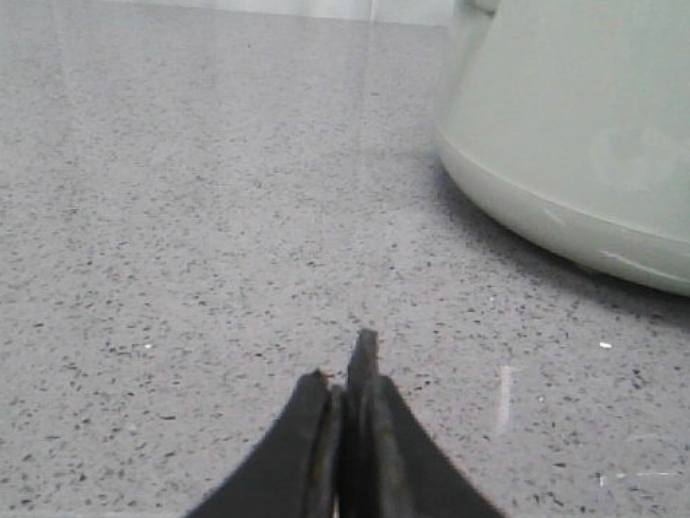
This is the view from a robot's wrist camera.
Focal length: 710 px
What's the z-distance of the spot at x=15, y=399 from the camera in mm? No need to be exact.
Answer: 209 mm
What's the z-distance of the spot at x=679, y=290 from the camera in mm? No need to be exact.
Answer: 266 mm
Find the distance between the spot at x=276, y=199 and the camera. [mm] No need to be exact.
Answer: 343 mm
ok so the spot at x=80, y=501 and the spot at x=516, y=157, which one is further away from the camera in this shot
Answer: the spot at x=516, y=157
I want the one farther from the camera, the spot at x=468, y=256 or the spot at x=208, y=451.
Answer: the spot at x=468, y=256
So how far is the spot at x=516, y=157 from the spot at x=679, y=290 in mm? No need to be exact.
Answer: 78 mm
